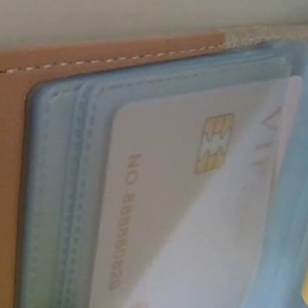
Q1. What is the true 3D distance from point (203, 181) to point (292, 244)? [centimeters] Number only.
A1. 5.7

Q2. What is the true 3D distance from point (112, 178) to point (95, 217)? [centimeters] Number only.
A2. 0.7

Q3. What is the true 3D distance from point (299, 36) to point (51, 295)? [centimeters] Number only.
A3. 8.0

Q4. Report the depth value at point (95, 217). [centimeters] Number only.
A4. 8.4

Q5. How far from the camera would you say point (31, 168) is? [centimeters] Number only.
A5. 7.2

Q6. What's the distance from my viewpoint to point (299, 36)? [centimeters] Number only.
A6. 12.2

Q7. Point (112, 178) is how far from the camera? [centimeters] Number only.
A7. 8.4

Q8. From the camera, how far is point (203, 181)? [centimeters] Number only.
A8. 10.4

